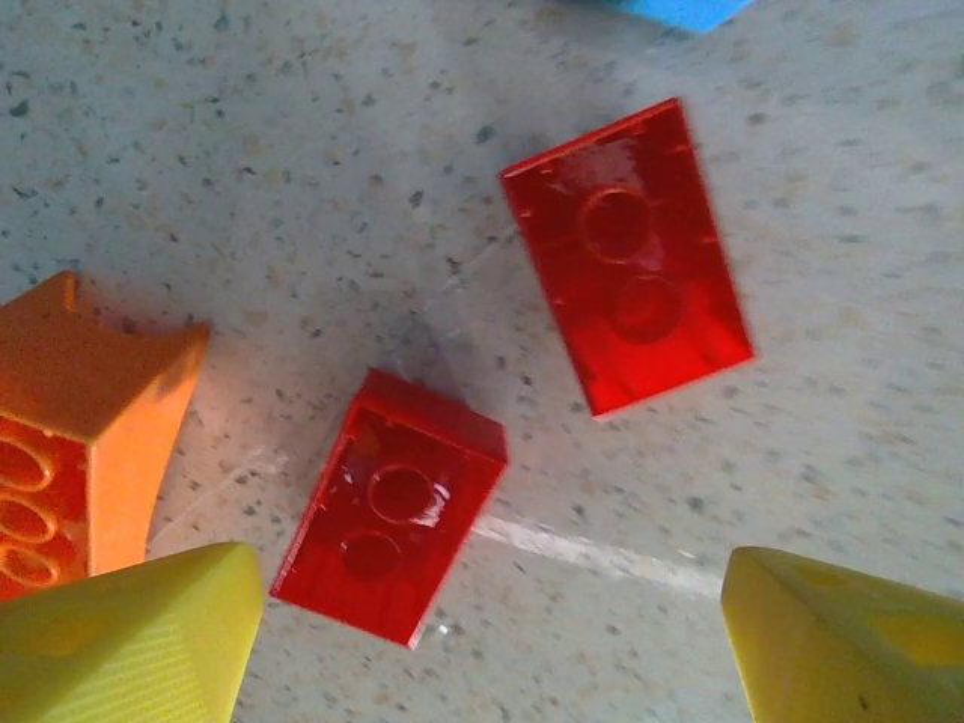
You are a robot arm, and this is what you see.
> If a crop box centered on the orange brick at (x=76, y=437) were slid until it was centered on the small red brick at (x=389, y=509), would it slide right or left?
right
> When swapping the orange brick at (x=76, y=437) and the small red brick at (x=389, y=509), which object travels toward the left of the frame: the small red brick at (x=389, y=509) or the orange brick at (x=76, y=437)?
the small red brick
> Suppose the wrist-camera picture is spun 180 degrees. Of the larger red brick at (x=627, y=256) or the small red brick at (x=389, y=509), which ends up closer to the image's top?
the small red brick
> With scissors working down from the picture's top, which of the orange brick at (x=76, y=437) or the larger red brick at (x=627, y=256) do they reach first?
the larger red brick
